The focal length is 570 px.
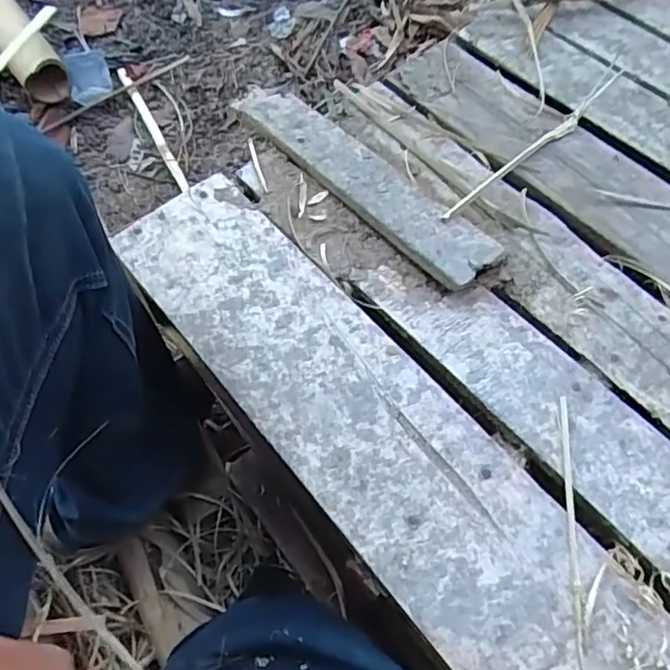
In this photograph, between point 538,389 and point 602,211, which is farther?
point 602,211

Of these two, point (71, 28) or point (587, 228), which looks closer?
point (587, 228)

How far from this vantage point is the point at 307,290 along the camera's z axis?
459mm

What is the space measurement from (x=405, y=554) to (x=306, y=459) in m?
0.089

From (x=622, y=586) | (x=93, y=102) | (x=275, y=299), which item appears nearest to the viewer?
(x=622, y=586)

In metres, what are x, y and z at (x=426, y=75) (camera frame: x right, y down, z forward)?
(0.091, -0.260, 0.576)

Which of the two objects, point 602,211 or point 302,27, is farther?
point 302,27

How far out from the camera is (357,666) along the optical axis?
383mm

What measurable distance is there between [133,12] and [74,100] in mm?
277

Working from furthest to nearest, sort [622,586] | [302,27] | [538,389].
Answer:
[302,27]
[538,389]
[622,586]

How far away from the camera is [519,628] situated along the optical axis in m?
0.339

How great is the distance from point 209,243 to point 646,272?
0.361 m

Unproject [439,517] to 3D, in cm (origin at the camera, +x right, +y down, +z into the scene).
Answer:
(6.8, 11.8, 37.1)

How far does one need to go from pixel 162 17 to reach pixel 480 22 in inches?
30.27

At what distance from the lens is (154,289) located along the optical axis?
1.538 feet

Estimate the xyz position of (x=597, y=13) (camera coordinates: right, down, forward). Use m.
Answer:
(0.288, -0.354, 0.631)

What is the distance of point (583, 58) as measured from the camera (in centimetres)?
59.6

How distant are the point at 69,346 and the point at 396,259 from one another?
254 mm

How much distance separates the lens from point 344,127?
0.548 metres

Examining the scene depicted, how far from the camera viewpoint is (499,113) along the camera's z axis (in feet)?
1.812

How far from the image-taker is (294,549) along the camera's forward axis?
23.72 inches

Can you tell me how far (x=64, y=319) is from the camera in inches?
12.89

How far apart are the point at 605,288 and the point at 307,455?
26.8cm
